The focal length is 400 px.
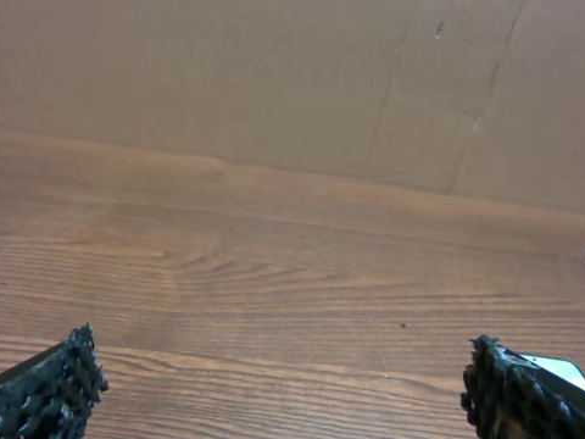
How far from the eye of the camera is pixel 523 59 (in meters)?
0.55

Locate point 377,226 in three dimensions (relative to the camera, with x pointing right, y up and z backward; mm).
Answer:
(107, -9, -504)

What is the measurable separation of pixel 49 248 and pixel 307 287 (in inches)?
9.59

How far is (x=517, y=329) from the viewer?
376 mm

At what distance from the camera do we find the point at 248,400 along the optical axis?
0.870ft

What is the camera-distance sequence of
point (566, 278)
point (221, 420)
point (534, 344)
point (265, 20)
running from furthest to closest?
point (265, 20)
point (566, 278)
point (534, 344)
point (221, 420)

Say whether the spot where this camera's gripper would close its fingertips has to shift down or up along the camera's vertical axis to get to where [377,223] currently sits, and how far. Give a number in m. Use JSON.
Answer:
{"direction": "up", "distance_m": 0.029}

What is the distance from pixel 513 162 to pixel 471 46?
19.9cm

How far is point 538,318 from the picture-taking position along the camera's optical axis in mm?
397

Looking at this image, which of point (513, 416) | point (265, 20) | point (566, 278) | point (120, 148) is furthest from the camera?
point (120, 148)

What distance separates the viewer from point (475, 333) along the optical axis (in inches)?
14.20

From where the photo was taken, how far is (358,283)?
0.40 metres

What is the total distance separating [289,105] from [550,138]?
40.5 cm

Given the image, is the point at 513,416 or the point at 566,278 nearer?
the point at 513,416

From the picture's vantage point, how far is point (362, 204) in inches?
21.64

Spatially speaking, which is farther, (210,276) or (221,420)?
(210,276)

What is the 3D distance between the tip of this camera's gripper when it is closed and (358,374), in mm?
226

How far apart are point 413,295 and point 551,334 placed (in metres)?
0.13

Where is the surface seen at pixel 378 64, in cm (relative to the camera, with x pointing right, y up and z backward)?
(11.8, 21.4, -54.7)

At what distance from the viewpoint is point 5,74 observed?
535mm

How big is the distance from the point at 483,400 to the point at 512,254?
18.52 inches

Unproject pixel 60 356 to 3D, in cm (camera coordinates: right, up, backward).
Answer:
(-4.8, -2.9, -8.1)

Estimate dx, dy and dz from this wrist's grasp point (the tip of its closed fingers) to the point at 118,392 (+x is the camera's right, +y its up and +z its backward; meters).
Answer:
(-0.111, -0.078, -0.160)

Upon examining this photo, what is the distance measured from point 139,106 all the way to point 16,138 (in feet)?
0.58

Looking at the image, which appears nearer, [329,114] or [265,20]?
[265,20]

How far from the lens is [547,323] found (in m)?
0.39

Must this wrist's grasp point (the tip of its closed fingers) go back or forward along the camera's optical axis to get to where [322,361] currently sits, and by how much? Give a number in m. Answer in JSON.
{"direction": "forward", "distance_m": 0.209}
